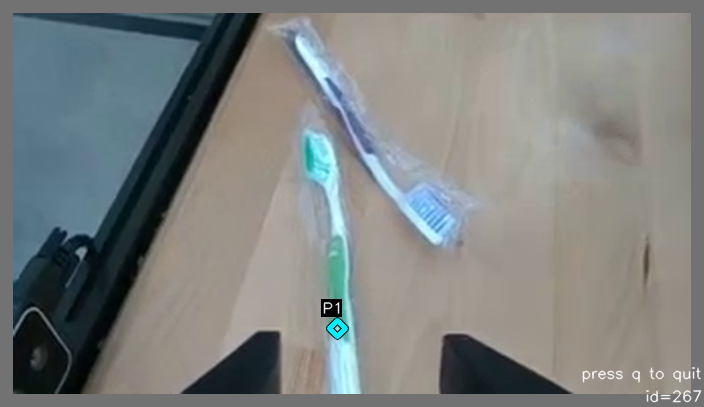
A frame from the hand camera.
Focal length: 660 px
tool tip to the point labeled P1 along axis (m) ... 0.157
